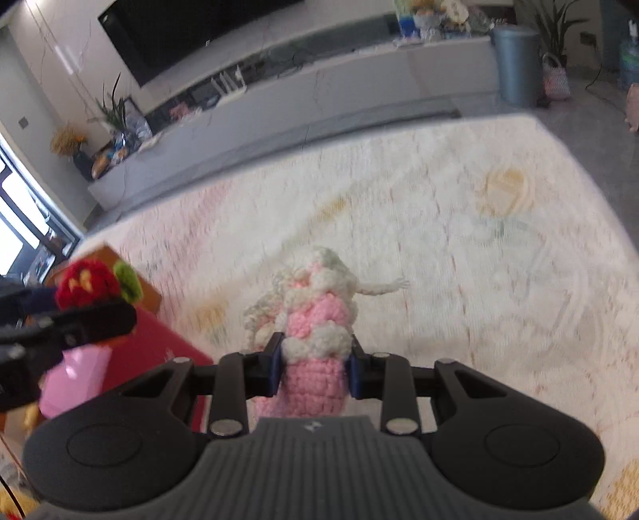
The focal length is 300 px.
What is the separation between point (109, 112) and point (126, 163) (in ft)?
1.445

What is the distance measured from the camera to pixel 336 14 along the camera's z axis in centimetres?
118.9

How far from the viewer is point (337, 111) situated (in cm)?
146.2

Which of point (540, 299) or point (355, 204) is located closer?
point (540, 299)

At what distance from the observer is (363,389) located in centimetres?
8.8

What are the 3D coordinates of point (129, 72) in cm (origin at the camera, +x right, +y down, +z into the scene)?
(-129.3, -136.6, 142.9)

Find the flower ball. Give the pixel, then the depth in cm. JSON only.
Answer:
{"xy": [90, 284], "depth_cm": 11.2}

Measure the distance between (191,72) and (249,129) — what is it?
2.011 feet

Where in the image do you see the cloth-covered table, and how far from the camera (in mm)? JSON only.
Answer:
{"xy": [439, 224], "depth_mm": 295}

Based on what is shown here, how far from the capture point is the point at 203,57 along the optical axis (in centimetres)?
141.8

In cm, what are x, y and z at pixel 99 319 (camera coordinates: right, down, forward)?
(-9.9, 2.3, 11.0)

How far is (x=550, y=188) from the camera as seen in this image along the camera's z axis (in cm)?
26.5

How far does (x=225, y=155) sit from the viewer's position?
1728 millimetres

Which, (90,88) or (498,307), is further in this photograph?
(90,88)

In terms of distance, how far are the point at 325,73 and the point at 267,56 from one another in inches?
17.56

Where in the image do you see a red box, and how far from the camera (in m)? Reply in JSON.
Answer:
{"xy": [152, 352], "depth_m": 0.205}

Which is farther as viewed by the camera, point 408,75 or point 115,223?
point 115,223

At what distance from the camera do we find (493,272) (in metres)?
0.241

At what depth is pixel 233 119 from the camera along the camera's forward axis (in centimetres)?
153.4

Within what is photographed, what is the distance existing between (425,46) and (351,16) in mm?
463
